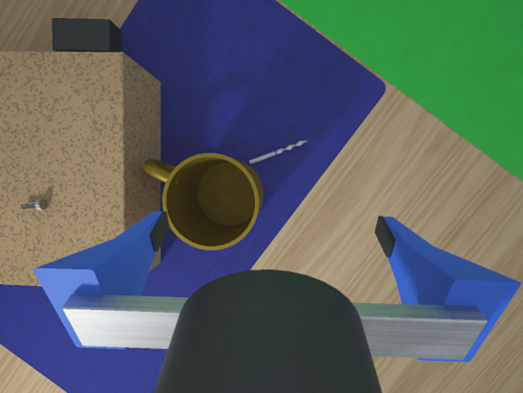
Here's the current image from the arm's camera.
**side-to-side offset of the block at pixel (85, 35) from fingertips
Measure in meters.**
About 0.189 meters left.

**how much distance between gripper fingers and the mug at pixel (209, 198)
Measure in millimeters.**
The mug at pixel (209, 198) is 176 millimeters away.

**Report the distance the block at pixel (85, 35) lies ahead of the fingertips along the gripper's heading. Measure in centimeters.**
20.0 centimeters from the fingertips.

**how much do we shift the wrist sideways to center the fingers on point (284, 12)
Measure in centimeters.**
For point (284, 12): 1.0 centimeters right.

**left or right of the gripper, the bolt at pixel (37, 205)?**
left

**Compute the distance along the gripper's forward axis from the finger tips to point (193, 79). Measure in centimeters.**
Still 20.4 centimeters.

